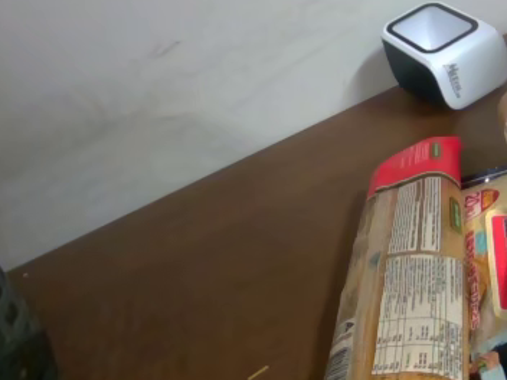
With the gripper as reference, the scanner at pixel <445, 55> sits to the right.
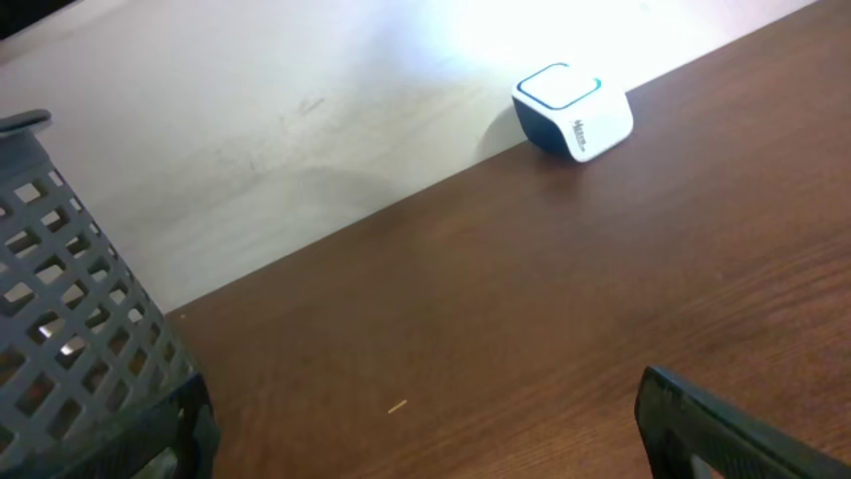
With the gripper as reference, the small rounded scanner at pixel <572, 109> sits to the right.
